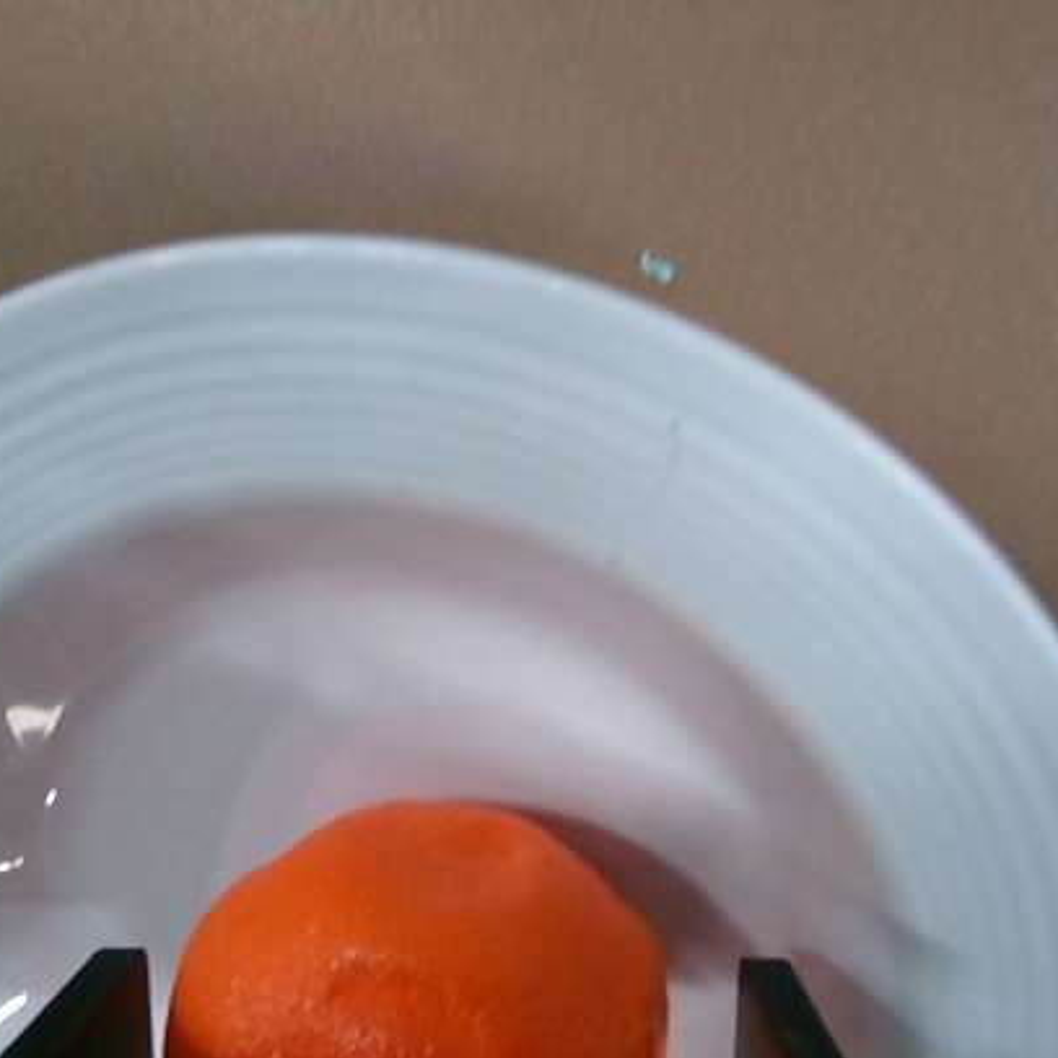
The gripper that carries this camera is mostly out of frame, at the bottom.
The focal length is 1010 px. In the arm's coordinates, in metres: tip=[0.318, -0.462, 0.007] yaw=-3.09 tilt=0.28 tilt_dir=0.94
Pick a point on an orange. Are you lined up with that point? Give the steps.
Orange: pixel (421, 1015)
Where the gripper would land: (462, 967)
Error right in the image ≈ 0.008 m (measured parallel to the ground, though from here the point appears left of the landing spot)
Error up in the image ≈ 0.032 m (measured parallel to the ground, though from here the point appears below the landing spot)
Image right, in the arm's axes = (cos(yaw), sin(yaw)) = (cos(-3.09), sin(-3.09)) = (-0.999, -0.052)
Image up, in the arm's axes = (-sin(yaw), cos(yaw)) = (0.052, -0.999)
Move = error right × image right + error up × image up = 0.008 × (-0.999, -0.052) + 0.032 × (0.052, -0.999) = (-0.006, -0.032) m
New position = tip + move = (0.318, -0.462) + (-0.006, -0.032) = (0.312, -0.494) m
Distance to move = √((-0.006)² + (-0.032)²) = 0.033 m
Lined up (within 0.02 m)? 0.033 ≥ 0.02, so no
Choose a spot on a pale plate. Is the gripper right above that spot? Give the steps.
Pale plate: pixel (447, 340)
Where the gripper would land: (462, 967)
Error right in the image ≈ 0.008 m
Error up in the image ≈ 0.106 m
Image right, in the arm's axes = (cos(yaw), sin(yaw)) = (cos(-3.09), sin(-3.09)) = (-0.999, -0.052)
Image up, in the arm's axes = (-sin(yaw), cos(yaw)) = (0.052, -0.999)
Move = error right × image right + error up × image up = 0.008 × (-0.999, -0.052) + 0.106 × (0.052, -0.999) = (-0.002, -0.106) m
New position = tip + move = (0.318, -0.462) + (-0.002, -0.106) = (0.316, -0.568) m
Distance to move = √((-0.002)² + (-0.106)²) = 0.106 m
Lined up (within 0.02 m)? 0.106 ≥ 0.02, so no
